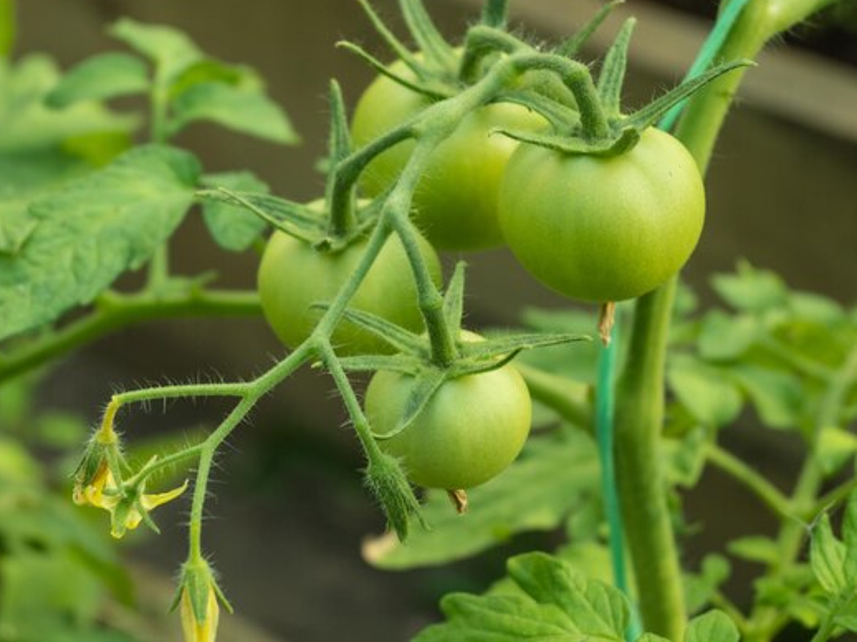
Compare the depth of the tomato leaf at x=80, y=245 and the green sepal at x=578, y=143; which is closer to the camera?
the green sepal

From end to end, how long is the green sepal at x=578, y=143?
~3.5 centimetres

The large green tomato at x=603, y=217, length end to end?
~4.9 centimetres

